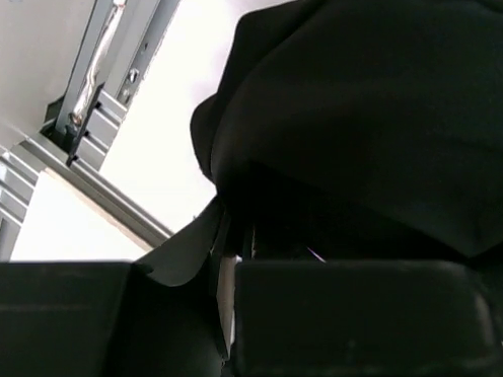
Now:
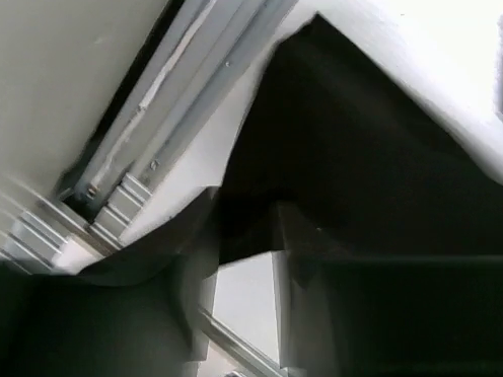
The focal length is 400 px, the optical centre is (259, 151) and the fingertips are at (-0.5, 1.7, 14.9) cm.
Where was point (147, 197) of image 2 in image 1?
[123, 115]
